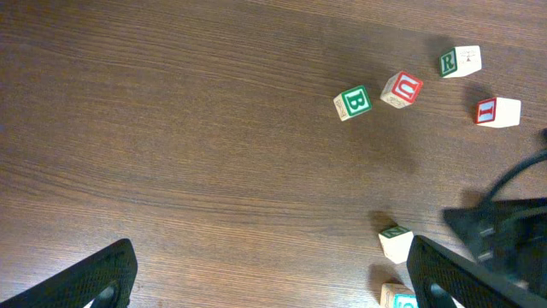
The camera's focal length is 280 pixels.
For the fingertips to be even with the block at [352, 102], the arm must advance 0.243 metres.
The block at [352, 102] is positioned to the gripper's right.
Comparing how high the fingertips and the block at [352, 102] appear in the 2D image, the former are lower.
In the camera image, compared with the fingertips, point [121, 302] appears lower.
